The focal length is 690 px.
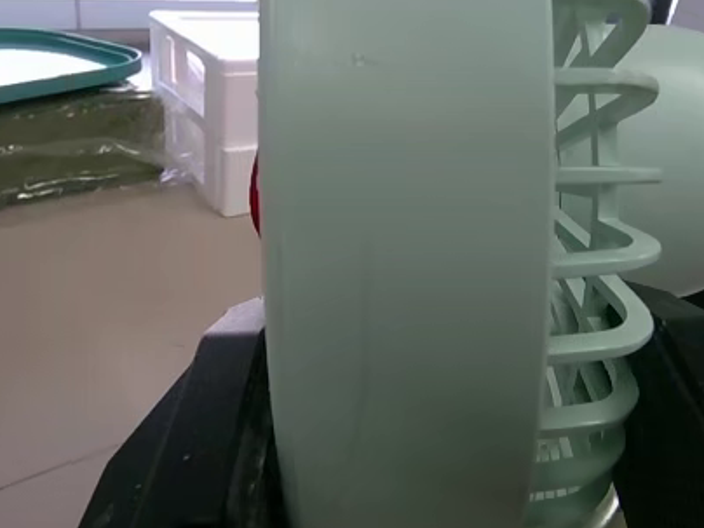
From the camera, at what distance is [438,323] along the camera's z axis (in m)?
0.059

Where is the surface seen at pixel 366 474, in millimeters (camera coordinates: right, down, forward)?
(1, 19, 64)

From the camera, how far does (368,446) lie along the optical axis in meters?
0.062

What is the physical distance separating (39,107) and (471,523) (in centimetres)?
39.1

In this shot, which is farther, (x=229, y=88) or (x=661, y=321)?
(x=229, y=88)

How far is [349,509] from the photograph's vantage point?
6.6cm

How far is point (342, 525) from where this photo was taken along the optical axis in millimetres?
67

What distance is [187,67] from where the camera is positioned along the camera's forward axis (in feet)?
1.454

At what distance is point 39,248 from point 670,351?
377 millimetres

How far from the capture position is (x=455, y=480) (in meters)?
0.063

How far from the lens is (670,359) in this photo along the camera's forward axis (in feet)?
0.224

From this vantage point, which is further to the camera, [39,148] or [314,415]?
[39,148]

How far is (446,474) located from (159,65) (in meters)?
0.462

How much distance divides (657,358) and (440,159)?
3.3cm

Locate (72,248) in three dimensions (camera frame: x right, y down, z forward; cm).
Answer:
(-15.3, -0.9, 39.1)

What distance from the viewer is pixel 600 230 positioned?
0.075 m

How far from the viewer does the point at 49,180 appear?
40.4 cm

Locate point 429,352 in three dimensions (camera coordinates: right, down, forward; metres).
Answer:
(0.007, 0.008, 0.059)

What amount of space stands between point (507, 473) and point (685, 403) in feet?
0.061
